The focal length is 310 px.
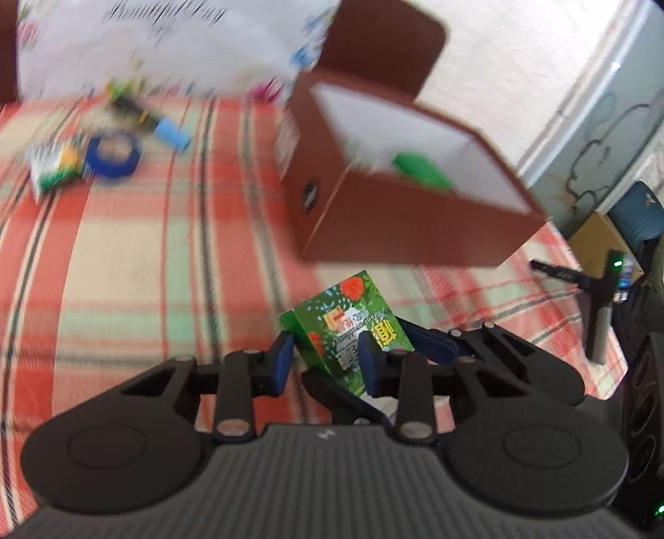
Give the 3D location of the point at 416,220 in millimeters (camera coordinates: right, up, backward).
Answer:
(72, 36, -233)

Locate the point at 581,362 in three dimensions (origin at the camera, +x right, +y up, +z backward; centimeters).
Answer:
(37.9, -14.1, -32.1)

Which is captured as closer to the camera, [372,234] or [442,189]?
[442,189]

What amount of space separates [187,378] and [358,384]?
0.092 m

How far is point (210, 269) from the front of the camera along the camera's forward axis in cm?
21.4

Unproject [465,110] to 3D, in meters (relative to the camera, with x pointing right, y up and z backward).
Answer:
(0.306, 0.338, -0.558)

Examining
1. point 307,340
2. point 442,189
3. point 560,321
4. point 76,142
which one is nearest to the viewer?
point 307,340

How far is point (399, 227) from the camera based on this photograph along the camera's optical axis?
237 millimetres

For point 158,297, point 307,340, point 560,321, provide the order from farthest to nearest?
point 560,321, point 158,297, point 307,340

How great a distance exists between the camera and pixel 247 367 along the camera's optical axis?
0.294ft

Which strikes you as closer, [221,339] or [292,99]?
[221,339]

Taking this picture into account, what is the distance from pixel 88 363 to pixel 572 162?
1251 millimetres

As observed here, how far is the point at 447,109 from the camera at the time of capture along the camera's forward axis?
1.798ft

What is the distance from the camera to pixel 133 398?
0.063m

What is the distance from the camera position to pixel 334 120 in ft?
1.079

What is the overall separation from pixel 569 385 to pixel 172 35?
0.533 meters

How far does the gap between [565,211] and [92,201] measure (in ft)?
4.979

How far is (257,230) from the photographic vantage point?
0.254 meters

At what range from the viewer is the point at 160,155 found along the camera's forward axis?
0.871 ft

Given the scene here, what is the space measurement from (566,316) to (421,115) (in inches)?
14.95

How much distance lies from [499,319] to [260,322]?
26.0 cm

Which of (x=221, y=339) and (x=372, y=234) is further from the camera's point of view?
(x=372, y=234)

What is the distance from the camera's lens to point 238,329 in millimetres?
195
